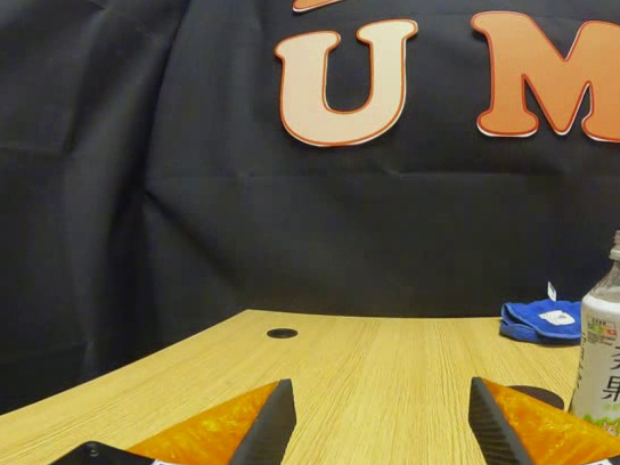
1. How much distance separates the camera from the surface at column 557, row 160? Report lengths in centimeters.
57.7
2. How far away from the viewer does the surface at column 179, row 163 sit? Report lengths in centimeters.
85.5
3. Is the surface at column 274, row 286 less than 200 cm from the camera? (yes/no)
yes
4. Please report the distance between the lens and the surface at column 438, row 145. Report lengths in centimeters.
66.8
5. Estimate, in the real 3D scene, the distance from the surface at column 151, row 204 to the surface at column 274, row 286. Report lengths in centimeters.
39.4
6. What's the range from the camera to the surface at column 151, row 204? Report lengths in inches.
34.2
